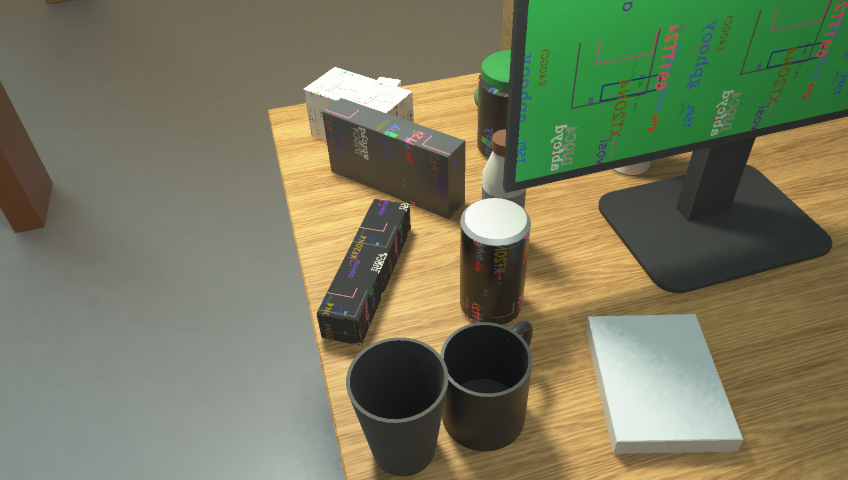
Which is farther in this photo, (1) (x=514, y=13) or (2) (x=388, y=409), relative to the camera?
(2) (x=388, y=409)

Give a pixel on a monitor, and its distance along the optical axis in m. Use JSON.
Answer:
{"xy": [675, 102], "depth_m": 0.653}

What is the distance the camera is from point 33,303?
185.5cm

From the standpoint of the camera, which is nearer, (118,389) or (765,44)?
(765,44)

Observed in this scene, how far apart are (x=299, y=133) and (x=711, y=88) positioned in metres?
0.550

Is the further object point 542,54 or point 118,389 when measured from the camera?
point 118,389

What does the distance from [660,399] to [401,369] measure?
233 millimetres

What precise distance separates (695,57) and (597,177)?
0.268m

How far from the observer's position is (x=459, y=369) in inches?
24.82

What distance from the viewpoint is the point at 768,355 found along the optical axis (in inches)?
26.23

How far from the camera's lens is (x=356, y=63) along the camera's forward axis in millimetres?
2754

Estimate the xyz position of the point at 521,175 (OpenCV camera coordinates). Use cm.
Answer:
(9.3, -6.2, 65.6)

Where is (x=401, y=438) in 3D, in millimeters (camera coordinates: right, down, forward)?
(-17, 153, 528)

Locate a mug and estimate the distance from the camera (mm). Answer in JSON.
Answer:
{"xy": [488, 371], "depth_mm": 643}

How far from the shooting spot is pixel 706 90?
2.147 feet

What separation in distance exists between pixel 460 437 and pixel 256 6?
2975mm

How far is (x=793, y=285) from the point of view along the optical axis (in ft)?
2.399

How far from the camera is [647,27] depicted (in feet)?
1.922

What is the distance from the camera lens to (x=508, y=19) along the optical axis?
2570 mm
